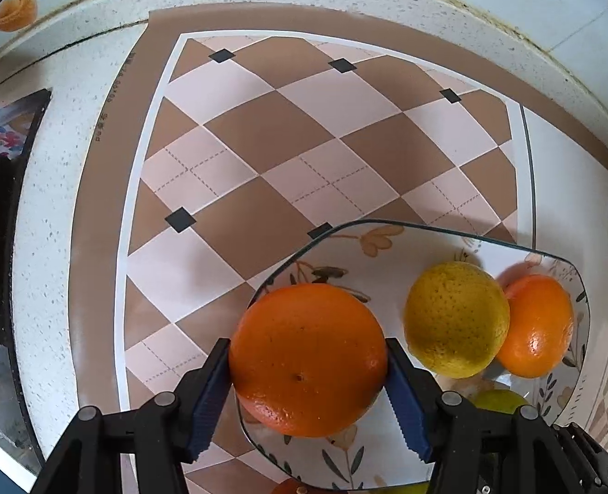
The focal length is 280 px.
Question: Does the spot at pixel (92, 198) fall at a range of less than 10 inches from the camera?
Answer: yes

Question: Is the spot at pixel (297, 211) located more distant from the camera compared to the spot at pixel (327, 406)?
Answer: yes

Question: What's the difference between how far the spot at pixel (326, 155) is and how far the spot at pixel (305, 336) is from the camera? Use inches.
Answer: roughly 2.9 inches

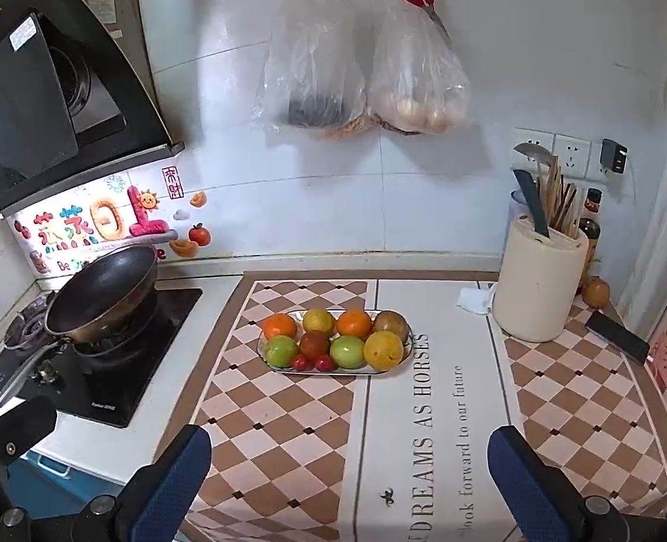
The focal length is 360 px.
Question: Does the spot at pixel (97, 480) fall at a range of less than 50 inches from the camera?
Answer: yes

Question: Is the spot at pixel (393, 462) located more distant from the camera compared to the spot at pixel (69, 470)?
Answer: no

